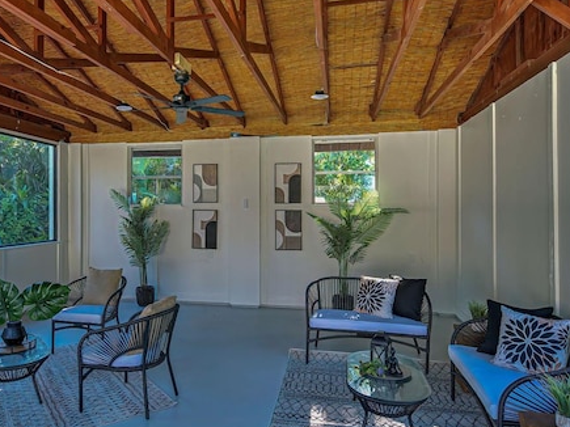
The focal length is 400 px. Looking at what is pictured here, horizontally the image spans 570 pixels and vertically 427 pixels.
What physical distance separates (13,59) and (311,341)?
4215mm

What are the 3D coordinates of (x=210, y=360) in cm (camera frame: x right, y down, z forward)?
(-82, 159, 430)

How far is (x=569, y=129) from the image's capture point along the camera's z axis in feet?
11.0

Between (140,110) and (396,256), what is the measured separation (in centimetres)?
458

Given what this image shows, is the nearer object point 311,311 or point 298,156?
point 311,311

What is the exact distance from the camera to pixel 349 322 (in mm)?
4334

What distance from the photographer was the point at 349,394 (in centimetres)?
362

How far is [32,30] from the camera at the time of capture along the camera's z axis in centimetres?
429

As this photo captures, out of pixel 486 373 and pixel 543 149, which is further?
pixel 543 149

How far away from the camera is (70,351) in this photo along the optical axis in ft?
14.3

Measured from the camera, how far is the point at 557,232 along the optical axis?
357 centimetres

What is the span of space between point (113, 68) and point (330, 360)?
149 inches

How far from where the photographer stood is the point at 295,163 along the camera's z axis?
6880mm

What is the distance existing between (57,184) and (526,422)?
711 cm

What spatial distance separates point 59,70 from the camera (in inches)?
151

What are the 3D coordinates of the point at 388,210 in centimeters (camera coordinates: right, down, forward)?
(152, -6, 631)

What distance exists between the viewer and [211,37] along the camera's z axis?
4.59 meters

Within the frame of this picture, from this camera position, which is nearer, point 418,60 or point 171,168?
point 418,60

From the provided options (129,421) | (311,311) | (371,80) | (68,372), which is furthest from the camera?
(371,80)

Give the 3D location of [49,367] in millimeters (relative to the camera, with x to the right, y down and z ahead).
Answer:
(-2418, 1581, 3880)

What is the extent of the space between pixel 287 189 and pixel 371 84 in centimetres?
211

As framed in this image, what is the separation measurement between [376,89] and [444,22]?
143 centimetres

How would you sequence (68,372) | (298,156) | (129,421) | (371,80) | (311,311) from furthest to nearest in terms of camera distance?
1. (298,156)
2. (371,80)
3. (311,311)
4. (68,372)
5. (129,421)
